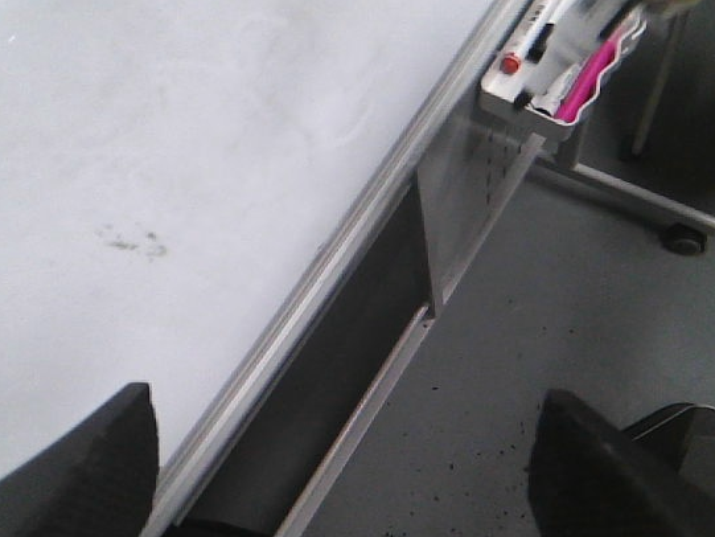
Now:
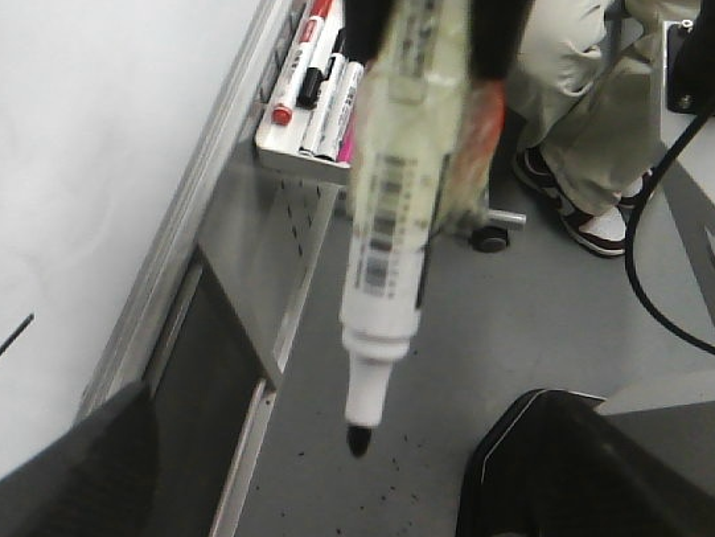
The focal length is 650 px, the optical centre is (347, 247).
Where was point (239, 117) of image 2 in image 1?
[484, 56]
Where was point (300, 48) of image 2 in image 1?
[543, 3]
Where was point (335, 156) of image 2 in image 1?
[553, 112]
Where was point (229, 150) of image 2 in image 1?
[468, 84]
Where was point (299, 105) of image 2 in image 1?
[529, 57]
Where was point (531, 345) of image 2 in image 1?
[698, 358]
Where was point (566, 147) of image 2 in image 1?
out of view
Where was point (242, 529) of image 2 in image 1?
[367, 436]
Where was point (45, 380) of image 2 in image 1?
[295, 229]
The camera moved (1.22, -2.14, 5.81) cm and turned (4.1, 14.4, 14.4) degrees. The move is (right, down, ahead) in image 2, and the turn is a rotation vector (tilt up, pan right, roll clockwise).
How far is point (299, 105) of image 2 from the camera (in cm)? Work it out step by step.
In image 1: (529, 57)
Lens distortion: small
Without the rotation = (529, 57) rotated by (-4.1, -14.4, -14.4) degrees = (317, 94)
Parallax in x = 317 - 299 = 18 px
Pixels from centre = 317 - 347 = -30 px
Depth = (focal length · move right - pixels from centre · move ahead) / parallax = (650 · 1.22 - (-30) · 5.81) / 18 = (793 - (-174.3)) / 18 = 967.3 / 18 = 53.7 cm
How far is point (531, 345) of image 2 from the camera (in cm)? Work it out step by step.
In image 1: (698, 358)
Lens distortion: small
Without the rotation = (698, 358) rotated by (-4.1, -14.4, -14.4) degrees = (532, 329)
Parallax in y = 329 - 345 = -16 px
Pixels from centre = 329 - 247 = 82 px
Depth = (focal length · move down - pixels from centre · move ahead) / parallax = (650 · (-2.14) - 82 · 5.81) / (-16) = (-1391 - 476.42) / (-16) = -1867.42 / (-16) = 116.7 cm
